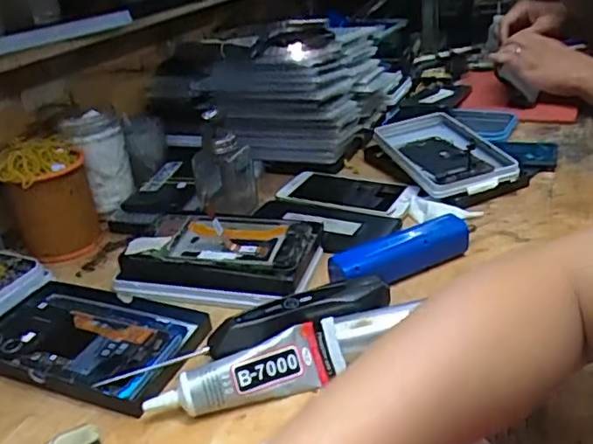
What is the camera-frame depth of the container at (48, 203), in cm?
59.7
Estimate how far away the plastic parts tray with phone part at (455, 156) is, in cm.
66.9
